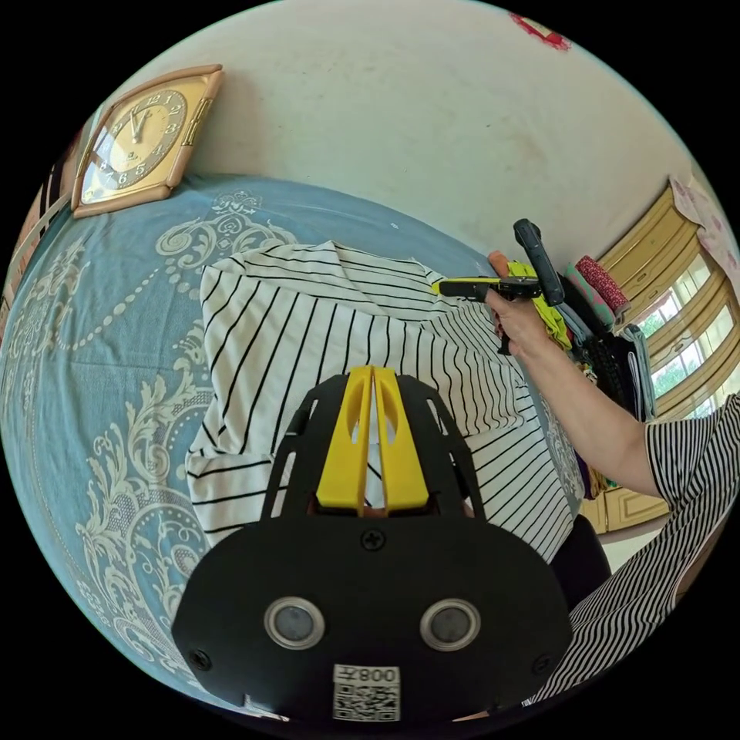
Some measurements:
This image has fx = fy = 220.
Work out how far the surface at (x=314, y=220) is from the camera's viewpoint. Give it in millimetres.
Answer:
about 466 millimetres
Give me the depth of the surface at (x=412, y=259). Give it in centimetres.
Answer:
about 57.7 centimetres
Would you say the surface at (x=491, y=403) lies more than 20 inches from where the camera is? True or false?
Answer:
false
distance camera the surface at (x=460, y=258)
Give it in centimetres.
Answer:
about 78.7 centimetres
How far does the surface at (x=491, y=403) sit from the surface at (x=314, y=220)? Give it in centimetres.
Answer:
about 61.2 centimetres
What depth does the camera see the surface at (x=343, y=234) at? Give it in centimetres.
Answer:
about 48.6 centimetres
